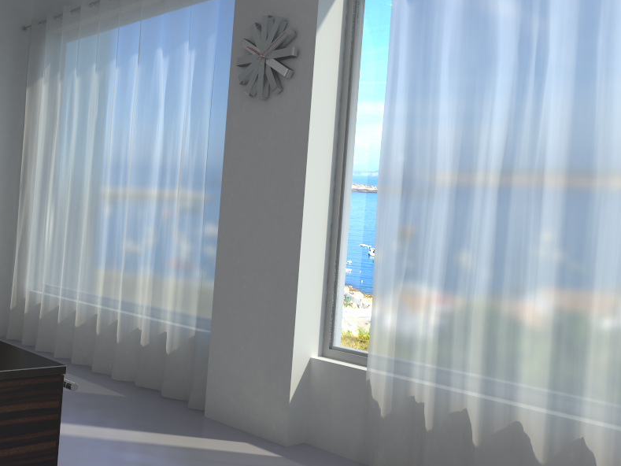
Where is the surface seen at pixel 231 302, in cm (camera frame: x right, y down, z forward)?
(-50, 44, 437)

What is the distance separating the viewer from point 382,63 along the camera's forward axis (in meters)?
4.01

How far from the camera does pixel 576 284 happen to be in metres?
2.98

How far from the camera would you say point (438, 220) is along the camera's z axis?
3471 mm

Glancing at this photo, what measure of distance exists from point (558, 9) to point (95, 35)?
4.14 m

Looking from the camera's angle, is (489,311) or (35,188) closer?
(489,311)

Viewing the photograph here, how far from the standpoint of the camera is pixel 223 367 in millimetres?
4389

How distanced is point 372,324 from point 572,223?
1217 millimetres

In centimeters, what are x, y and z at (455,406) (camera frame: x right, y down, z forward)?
(69, 83, 336)

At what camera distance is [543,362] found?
3.03 meters

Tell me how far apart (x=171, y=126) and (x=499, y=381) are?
3003 millimetres

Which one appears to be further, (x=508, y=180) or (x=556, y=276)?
(x=508, y=180)

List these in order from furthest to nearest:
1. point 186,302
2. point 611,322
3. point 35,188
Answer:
point 35,188 > point 186,302 > point 611,322

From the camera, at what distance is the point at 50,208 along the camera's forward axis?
616cm

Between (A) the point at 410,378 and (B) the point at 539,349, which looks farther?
(A) the point at 410,378

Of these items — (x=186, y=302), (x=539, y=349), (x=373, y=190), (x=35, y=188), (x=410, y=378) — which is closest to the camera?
(x=539, y=349)

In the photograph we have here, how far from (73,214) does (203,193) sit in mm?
1706

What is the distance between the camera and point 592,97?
300 cm

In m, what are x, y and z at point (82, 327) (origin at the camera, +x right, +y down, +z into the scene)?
(-1.89, 0.78, 5.72)

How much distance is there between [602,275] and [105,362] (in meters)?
3.90

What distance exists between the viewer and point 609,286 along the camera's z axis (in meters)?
2.89

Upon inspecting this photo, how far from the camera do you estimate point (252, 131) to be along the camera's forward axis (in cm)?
433

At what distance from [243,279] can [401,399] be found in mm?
1278
